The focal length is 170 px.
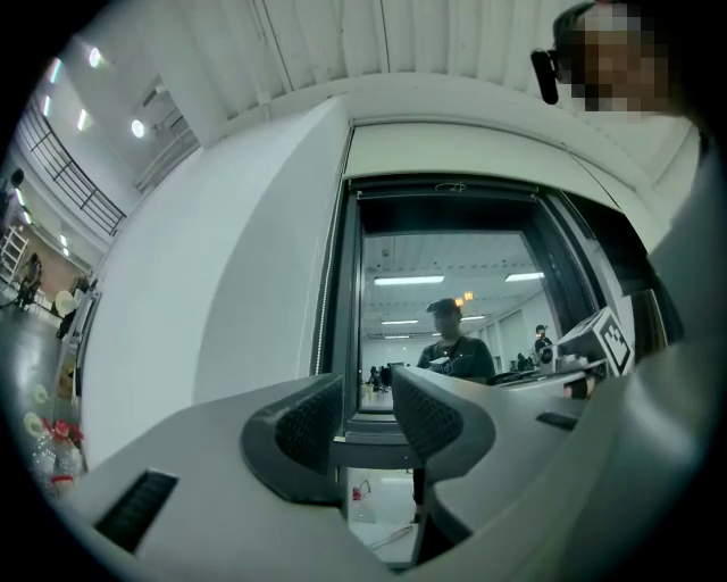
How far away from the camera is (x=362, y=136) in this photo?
72.2 cm

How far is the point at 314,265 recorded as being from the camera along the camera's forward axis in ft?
1.178

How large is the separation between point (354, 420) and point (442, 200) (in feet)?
2.395

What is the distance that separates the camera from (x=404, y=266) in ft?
9.620

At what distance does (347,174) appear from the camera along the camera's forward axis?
0.554 meters

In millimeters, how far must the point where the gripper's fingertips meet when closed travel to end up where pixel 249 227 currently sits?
203

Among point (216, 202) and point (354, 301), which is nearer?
point (216, 202)

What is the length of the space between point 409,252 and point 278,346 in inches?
104.31

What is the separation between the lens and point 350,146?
0.681 meters

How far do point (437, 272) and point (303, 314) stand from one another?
3133 millimetres

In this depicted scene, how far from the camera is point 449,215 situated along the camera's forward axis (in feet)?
2.032

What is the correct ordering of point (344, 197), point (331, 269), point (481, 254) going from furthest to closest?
point (481, 254)
point (344, 197)
point (331, 269)

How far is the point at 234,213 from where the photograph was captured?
18.6cm

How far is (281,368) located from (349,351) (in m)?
0.174

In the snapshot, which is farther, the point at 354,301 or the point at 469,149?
the point at 469,149

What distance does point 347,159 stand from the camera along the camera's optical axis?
617mm

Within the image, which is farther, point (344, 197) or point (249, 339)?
point (344, 197)

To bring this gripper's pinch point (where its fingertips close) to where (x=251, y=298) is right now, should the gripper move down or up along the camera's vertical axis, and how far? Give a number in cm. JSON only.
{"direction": "up", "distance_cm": 4.1}

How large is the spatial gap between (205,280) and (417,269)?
3081mm

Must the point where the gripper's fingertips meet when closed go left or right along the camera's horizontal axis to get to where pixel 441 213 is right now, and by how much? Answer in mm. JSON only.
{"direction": "right", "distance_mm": 294}

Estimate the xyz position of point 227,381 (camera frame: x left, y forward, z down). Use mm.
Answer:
(135, 130, 92)

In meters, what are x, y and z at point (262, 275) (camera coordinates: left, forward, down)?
(0.130, 0.201, -0.016)

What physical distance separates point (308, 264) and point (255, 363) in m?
0.212

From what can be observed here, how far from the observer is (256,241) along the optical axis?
18.9 cm

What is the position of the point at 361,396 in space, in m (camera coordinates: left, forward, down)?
(0.008, 0.435, 0.305)

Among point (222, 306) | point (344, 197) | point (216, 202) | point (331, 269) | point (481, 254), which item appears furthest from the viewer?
point (481, 254)

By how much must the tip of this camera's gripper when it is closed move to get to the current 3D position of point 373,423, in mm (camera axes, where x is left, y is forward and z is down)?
(-10, 196, 233)
